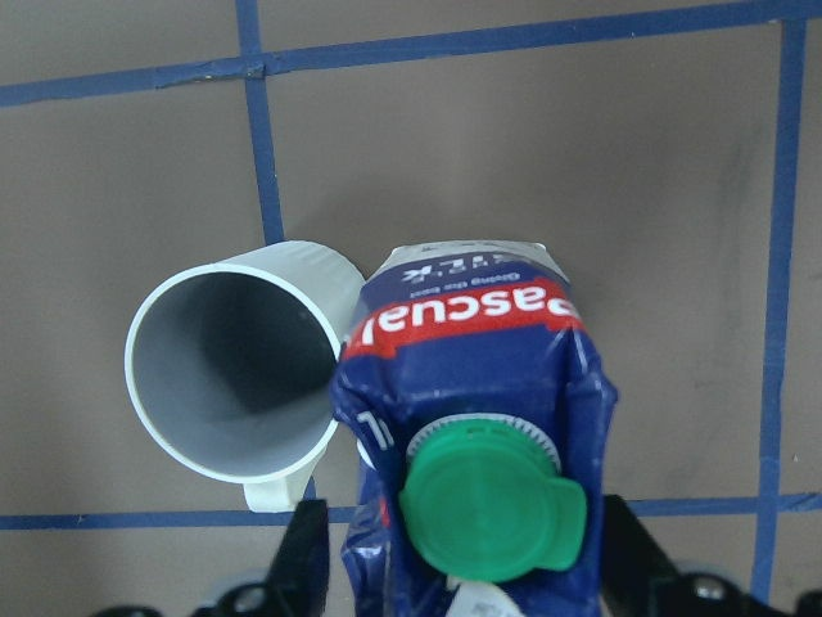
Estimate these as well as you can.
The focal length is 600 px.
The span of the green cap from edge to edge is 1.4 inches.
The camera depth at the green cap is 4.4 inches.
